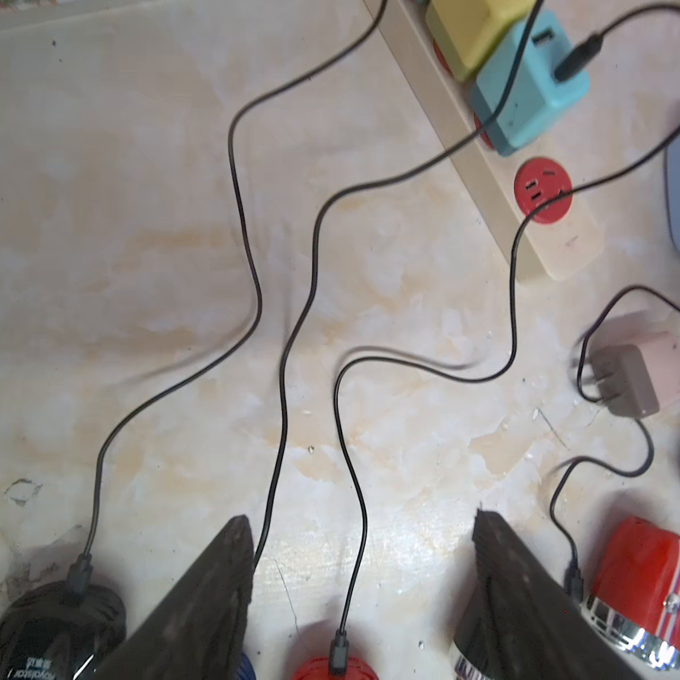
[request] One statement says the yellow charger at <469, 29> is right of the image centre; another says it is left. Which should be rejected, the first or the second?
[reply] the second
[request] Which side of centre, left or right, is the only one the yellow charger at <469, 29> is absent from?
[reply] left
